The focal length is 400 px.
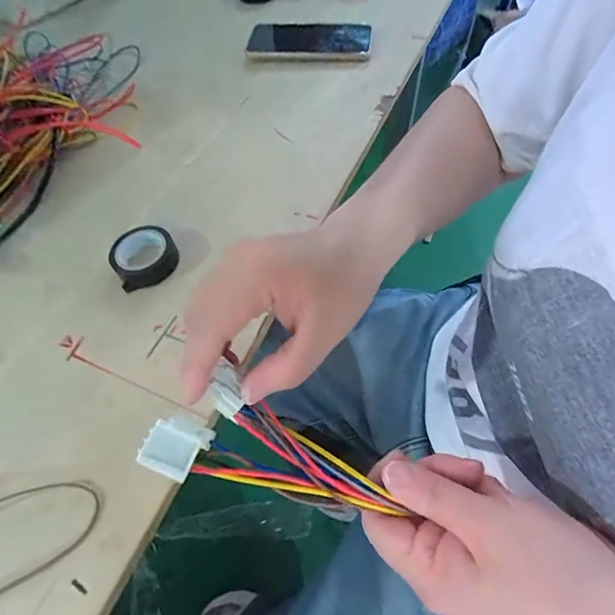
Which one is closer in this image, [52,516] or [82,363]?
[52,516]

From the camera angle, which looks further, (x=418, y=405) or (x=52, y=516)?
(x=418, y=405)

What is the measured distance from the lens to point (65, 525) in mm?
243

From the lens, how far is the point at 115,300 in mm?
338

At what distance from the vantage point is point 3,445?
0.893ft

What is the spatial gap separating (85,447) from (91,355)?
0.240 feet

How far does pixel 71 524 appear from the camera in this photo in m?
0.243

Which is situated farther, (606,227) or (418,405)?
(418,405)

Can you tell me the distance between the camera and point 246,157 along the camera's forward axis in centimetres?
43.9

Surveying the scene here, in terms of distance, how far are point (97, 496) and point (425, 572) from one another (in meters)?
0.201

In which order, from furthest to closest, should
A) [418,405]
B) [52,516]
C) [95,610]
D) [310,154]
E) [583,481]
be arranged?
[310,154]
[418,405]
[52,516]
[95,610]
[583,481]

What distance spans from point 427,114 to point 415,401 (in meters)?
0.256

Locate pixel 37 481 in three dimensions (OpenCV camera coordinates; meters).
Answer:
(-0.179, 0.115, 0.259)

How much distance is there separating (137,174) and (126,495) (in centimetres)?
32.7

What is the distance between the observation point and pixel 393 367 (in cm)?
42.3

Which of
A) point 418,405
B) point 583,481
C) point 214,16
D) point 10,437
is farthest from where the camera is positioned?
point 214,16

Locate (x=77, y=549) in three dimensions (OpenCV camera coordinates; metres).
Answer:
(-0.139, 0.146, 0.237)

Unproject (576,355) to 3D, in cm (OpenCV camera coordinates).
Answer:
(12.4, 2.2, 19.1)

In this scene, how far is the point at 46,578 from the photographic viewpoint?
9.03 inches

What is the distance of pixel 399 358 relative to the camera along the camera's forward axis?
0.426m

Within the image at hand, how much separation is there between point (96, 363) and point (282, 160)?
0.915ft

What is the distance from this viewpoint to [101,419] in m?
0.279
